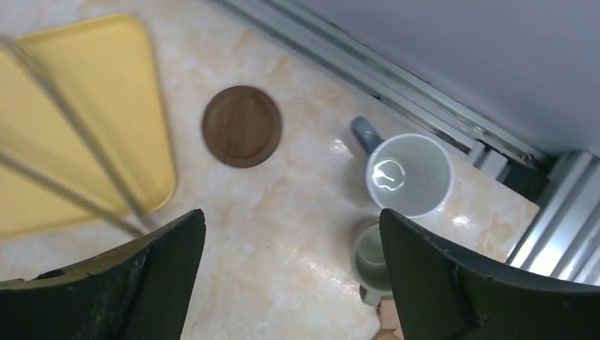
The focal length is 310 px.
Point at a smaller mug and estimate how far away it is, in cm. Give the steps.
Position in the image: (374, 263)
Endpoints: (361, 225), (376, 305)
Apparent span = sqrt((376 - 361)^2 + (305 - 225)^2) = 81 px
Real span: about 7.7 cm
Distance = focal length * real span / apparent span = 310 * 7.7 / 81 = 29.5 cm
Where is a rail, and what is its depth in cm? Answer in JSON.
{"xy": [424, 93], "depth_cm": 36.4}
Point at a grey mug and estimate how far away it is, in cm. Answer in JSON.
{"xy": [410, 175], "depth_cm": 32.0}
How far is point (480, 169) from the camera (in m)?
0.340
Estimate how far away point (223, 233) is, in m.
0.342
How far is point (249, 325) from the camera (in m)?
0.341
